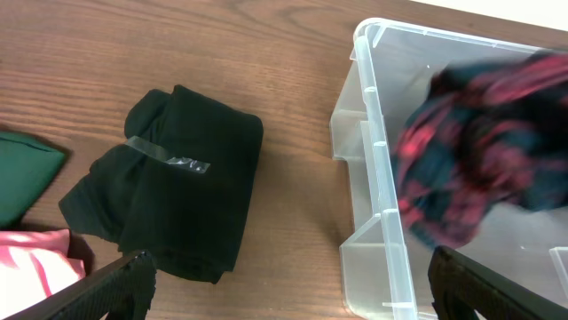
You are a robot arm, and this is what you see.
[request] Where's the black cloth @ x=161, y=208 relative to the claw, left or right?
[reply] left
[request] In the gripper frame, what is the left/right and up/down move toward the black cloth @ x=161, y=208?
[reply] 10.5 centimetres to the left and 7.1 centimetres down
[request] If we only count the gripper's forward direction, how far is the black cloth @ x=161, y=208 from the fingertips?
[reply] 12.9 centimetres
